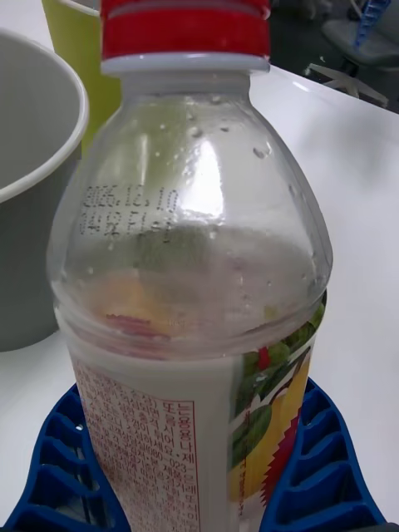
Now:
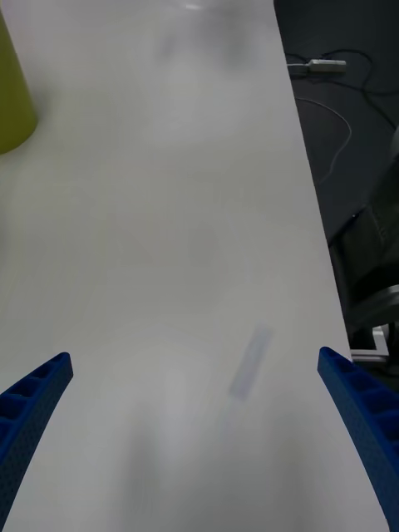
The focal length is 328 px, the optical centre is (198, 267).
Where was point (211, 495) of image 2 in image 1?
out of view
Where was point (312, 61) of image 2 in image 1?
out of view
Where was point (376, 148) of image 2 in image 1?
out of view
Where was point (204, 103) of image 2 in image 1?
[334, 209]
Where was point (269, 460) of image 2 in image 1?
out of view
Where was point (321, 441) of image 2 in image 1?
out of view
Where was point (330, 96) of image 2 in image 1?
out of view
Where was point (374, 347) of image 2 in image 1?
out of view
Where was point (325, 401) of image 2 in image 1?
out of view
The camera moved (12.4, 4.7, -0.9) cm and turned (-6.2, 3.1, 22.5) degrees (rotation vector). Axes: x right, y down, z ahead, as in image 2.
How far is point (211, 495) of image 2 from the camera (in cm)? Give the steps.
Match in image 1: out of view, so can't triangulate
Depth: about 28.6 cm
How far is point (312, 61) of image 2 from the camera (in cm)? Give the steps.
Match in image 1: out of view, so can't triangulate
Depth: about 193.6 cm
